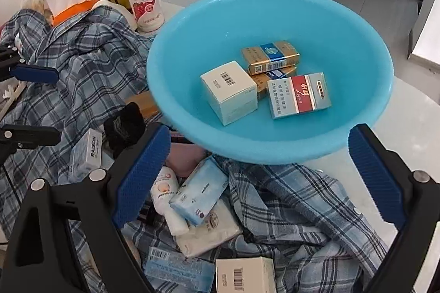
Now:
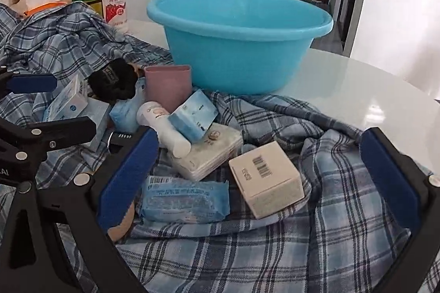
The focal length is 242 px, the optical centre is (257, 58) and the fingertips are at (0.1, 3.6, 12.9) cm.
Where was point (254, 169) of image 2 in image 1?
[232, 279]
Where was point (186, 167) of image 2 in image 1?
[181, 249]
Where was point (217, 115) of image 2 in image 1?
[226, 187]
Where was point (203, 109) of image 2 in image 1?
[208, 189]
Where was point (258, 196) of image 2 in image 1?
out of view
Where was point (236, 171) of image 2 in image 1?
[218, 273]
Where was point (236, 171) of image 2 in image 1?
[217, 273]
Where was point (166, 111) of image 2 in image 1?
[171, 186]
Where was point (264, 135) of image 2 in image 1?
[260, 235]
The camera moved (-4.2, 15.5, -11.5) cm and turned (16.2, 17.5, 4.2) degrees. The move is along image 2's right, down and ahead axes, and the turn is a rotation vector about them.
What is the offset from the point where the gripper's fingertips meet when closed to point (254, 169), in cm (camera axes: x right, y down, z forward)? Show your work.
Same point in image 1: (232, 279)
Lens distortion: too large to triangulate
Estimated depth ≈ 19.8 cm
Right of the camera ≈ -0.2 cm
Down from the camera ≈ 9.8 cm
Offset = (right, down, depth) − fingertips = (-0.2, 9.8, 19.8) − (0.1, 3.6, 12.9) = (-0.3, 6.2, 6.9) cm
Is that point where the fingertips would close? no
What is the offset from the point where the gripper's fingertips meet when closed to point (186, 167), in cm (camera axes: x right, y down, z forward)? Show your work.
Same point in image 1: (181, 249)
Lens distortion: too large to triangulate
Estimated depth ≈ 21.3 cm
Right of the camera ≈ -6.9 cm
Down from the camera ≈ 10.6 cm
Offset = (right, down, depth) − fingertips = (-6.9, 10.6, 21.3) − (0.1, 3.6, 12.9) = (-7.0, 7.0, 8.4) cm
Is that point where the fingertips would close? no
